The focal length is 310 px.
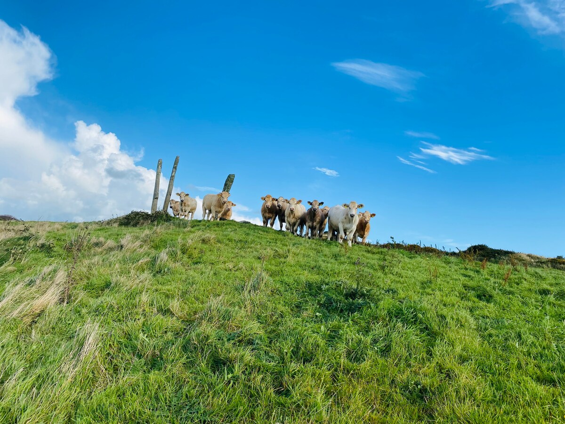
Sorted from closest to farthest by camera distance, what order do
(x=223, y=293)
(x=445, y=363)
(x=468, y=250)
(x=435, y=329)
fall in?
(x=445, y=363), (x=435, y=329), (x=223, y=293), (x=468, y=250)

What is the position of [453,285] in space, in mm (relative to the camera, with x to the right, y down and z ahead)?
(4767, 2058, 8578)

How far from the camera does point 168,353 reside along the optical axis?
4398mm

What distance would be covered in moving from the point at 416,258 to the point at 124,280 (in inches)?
434

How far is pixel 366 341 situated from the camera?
16.0 ft

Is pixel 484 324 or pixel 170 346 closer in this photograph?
pixel 170 346

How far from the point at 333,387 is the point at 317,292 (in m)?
2.97

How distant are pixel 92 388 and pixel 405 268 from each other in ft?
30.8

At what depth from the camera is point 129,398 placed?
3.61 meters

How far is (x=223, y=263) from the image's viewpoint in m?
9.09

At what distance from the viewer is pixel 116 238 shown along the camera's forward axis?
1293cm

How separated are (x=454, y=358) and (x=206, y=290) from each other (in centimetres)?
473

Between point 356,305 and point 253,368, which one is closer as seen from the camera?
point 253,368

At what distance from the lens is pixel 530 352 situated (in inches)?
196

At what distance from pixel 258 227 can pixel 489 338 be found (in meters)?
14.4

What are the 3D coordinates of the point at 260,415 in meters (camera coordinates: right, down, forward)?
(-0.25, 2.30, 3.47)

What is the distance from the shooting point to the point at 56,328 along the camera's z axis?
4.88 metres

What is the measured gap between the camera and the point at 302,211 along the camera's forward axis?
21922 mm

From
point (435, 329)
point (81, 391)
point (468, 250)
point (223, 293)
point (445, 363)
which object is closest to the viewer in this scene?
point (81, 391)

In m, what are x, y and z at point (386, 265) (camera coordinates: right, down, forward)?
(3.52, 1.81, 10.41)

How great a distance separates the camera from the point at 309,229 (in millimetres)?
20672

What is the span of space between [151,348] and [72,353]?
0.99 metres

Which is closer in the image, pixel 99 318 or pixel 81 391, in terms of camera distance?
pixel 81 391
